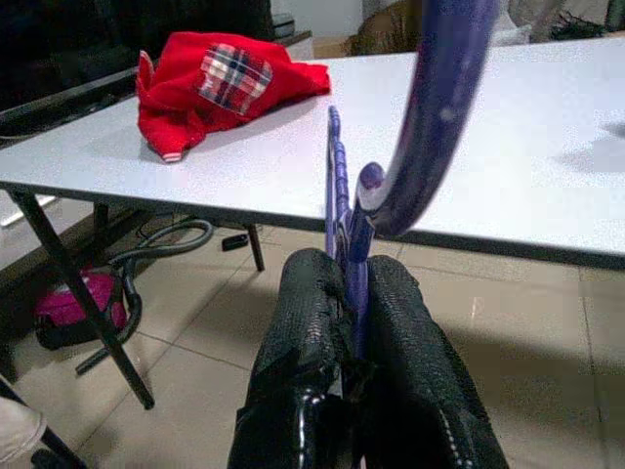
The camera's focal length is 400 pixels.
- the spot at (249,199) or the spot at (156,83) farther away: The spot at (156,83).
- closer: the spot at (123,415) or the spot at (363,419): The spot at (363,419).
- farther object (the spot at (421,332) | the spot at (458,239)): The spot at (458,239).
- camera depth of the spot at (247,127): 556 millimeters.
